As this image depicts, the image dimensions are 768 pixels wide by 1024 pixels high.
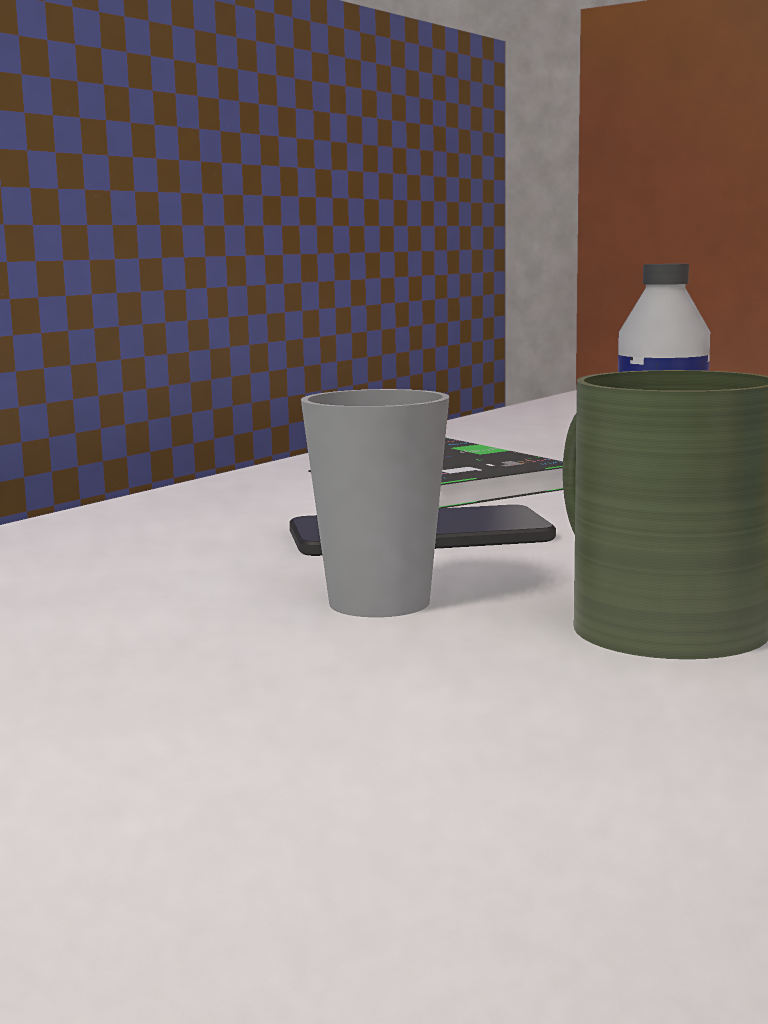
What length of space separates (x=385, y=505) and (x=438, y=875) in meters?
0.238

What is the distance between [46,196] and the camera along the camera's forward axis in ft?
3.020

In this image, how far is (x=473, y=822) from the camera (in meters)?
0.363

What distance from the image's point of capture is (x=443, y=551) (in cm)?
68.4

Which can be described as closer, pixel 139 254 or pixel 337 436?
pixel 337 436

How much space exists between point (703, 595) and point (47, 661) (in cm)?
26.7

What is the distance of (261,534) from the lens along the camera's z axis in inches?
28.88

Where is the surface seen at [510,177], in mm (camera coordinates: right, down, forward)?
(339, -896, 3346)

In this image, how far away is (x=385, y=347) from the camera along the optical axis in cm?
130.2

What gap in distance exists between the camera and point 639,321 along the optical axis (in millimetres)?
832

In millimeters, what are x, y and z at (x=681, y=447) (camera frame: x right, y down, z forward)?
(115, -25, 483)

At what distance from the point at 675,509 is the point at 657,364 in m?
0.357

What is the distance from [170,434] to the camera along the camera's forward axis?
1.053m

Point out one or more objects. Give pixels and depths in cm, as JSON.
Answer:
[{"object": "cup", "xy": [377, 494], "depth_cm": 54.7}]

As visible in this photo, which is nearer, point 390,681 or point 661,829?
point 661,829

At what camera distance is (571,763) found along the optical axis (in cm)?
40.3

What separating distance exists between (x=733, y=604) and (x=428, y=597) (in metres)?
0.144

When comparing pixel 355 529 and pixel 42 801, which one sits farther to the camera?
pixel 355 529
